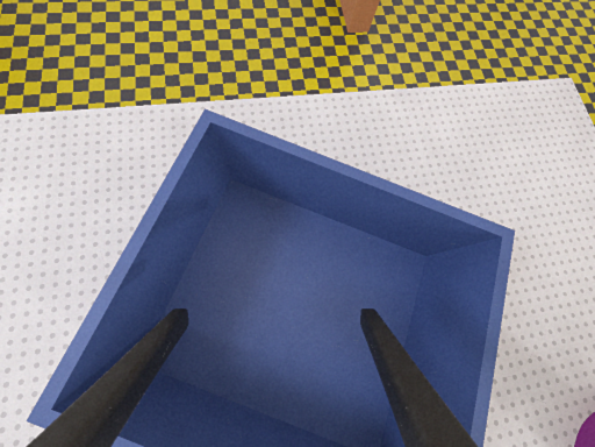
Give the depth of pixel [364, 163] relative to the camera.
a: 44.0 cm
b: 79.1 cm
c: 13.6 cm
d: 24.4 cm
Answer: d
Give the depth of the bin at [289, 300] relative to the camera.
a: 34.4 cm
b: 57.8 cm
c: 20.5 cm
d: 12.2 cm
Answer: c
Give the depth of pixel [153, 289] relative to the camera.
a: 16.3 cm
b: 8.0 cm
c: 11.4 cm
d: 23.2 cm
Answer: a
